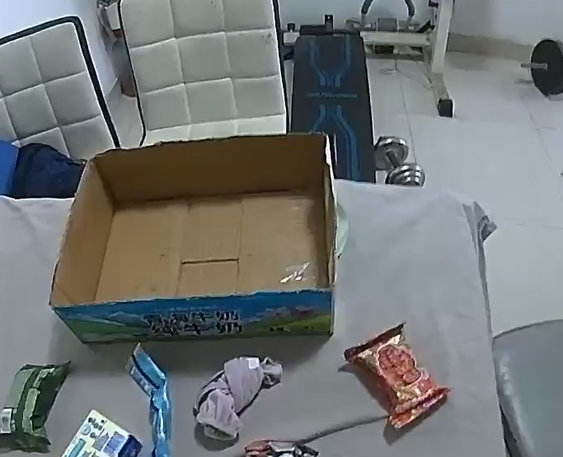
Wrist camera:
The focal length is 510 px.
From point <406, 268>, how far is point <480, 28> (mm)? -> 2063 millimetres
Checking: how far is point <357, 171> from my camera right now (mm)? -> 1623 millimetres
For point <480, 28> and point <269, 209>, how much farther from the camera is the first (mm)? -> 1514 millimetres
